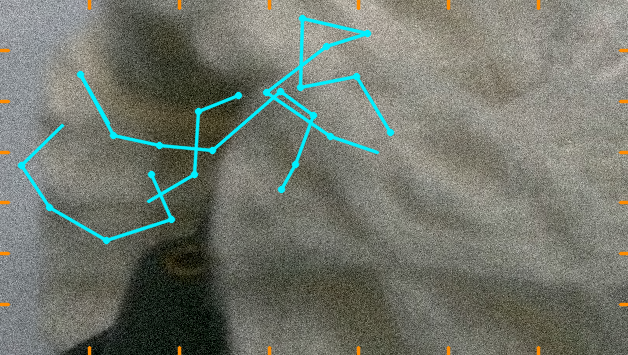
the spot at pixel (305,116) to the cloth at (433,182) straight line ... 14 millimetres
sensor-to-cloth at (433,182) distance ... 59 millimetres
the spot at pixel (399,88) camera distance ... 63 millimetres
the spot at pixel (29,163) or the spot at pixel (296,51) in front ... the spot at pixel (296,51)
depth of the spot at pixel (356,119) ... 62 millimetres
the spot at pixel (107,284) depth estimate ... 104 millimetres
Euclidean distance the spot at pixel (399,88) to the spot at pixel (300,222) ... 16 millimetres
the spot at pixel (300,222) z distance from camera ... 62 millimetres
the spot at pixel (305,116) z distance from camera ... 64 millimetres
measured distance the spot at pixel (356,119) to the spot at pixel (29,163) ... 114 millimetres
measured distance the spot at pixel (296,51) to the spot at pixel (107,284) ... 53 millimetres
